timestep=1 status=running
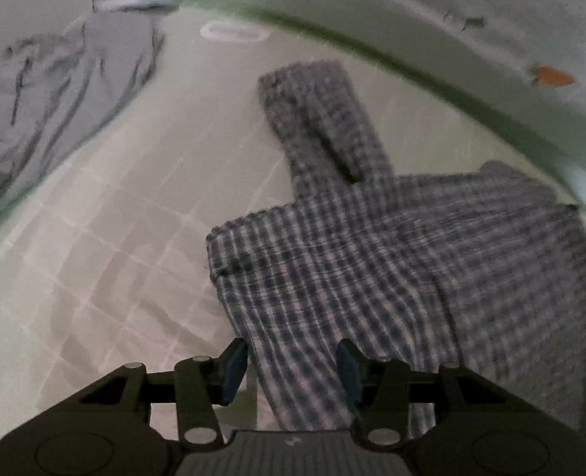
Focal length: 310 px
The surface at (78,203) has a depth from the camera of 22.0 centimetres.
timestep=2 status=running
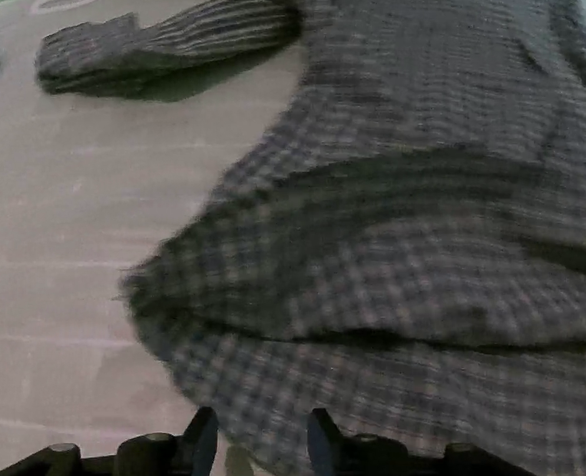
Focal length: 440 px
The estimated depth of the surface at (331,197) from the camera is 21.5 centimetres.
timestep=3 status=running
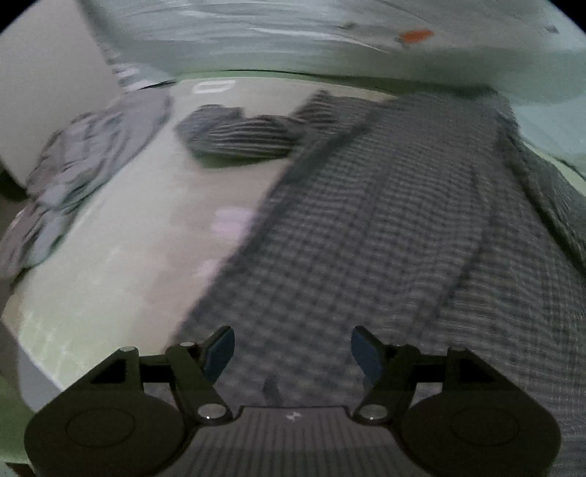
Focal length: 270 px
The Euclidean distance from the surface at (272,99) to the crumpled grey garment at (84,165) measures 36.1 centimetres.
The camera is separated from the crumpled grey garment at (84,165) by 36.4 centimetres.
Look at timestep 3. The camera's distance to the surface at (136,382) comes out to 6.9 centimetres.
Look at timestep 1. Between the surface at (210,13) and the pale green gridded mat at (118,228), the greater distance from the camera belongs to the surface at (210,13).
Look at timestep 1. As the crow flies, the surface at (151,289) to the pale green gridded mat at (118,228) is 5.9 centimetres.
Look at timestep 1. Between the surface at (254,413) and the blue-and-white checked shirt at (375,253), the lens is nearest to the surface at (254,413).
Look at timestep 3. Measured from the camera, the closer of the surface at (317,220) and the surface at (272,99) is the surface at (317,220).
